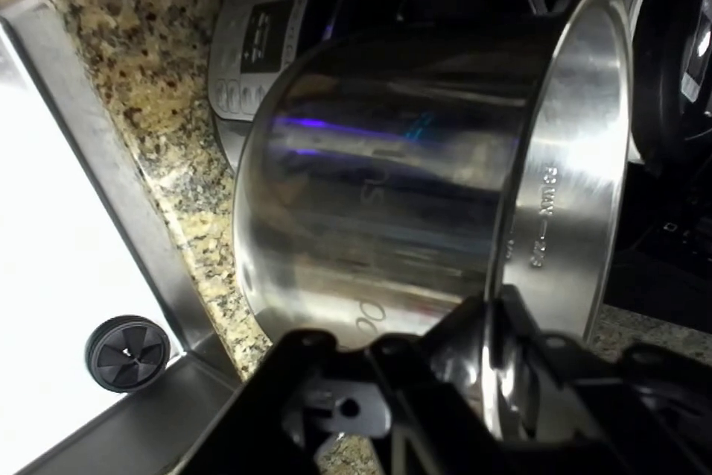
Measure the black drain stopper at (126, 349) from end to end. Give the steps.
True size ≈ 8.4 cm
Edge pixels: (111, 319), (144, 386)
Size in pixels = √((144 - 111)² + (386 - 319)²) = 75 px
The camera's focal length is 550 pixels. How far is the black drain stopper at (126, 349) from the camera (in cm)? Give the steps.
Depth = focal length · true size / size in pixels = 550 · 8.4 / 75 = 61.6 cm
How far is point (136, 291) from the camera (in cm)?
59.7
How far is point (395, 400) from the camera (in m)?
0.107
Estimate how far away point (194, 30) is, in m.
0.431
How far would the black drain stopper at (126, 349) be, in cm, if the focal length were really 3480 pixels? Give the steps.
Depth = focal length · true size / size in pixels = 3480 · 8.4 / 75 = 389.8 cm
